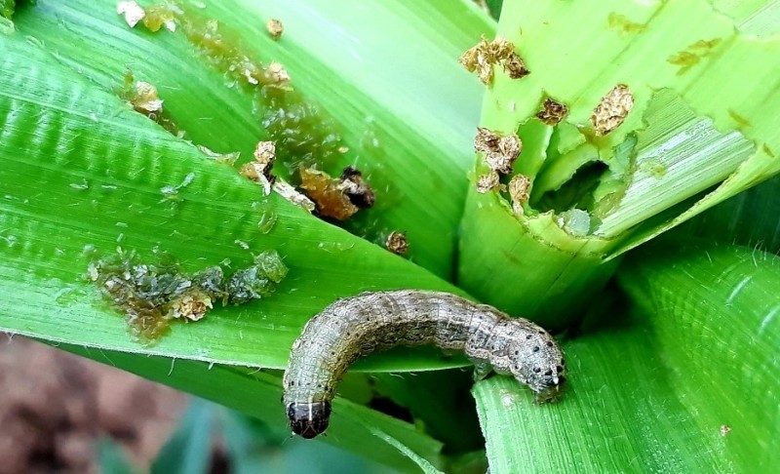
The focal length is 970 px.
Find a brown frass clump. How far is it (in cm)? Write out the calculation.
Location: (177, 289)
Edges: (103, 293), (285, 275)
Span in the image = √((285 - 103)² + (293 - 275)²) = 183 px
True span ≈ 1.8 cm
Distance = focal length × true span / span in the image = 970 × 1.8 / 183 = 9.5 cm
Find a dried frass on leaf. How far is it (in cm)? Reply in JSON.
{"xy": [336, 192], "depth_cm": 10.7}
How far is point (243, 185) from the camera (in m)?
0.096
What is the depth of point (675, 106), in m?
0.088
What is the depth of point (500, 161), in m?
0.100
